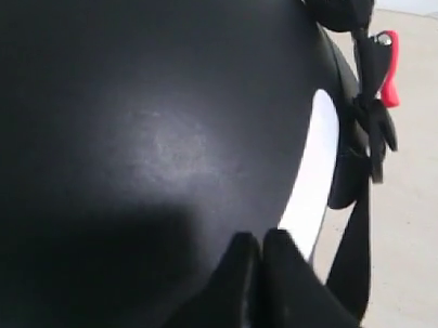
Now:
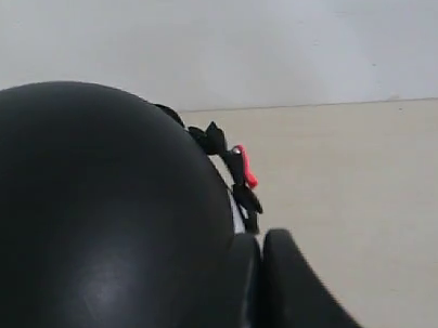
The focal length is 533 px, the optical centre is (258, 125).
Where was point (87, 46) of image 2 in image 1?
out of view
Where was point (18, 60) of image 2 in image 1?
out of view
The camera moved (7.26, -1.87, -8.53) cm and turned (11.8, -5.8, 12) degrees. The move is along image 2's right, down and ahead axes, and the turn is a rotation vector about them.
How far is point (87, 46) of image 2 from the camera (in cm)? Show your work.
Match in image 1: out of view, so can't triangulate
Estimated depth ≈ 77.1 cm
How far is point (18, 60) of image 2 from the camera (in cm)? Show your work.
Match in image 1: out of view, so can't triangulate
Estimated depth ≈ 83.1 cm
